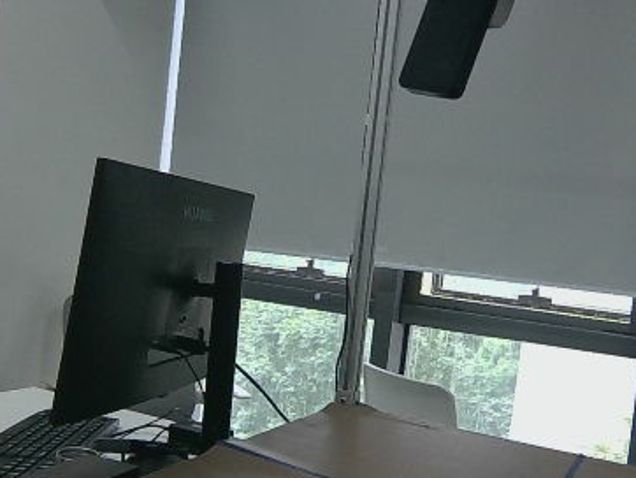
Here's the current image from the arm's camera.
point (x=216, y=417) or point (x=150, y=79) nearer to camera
Point (x=216, y=417) is closer to the camera.
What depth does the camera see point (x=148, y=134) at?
About 9.2 feet.
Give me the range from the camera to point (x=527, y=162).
Somewhere near 8.0 feet.
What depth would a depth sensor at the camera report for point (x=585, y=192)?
About 7.7 feet from the camera.
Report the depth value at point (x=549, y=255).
Close to 7.9 feet.
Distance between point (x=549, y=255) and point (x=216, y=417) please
I'd say 4.9 feet.
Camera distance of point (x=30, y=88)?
Approximately 7.5 feet.
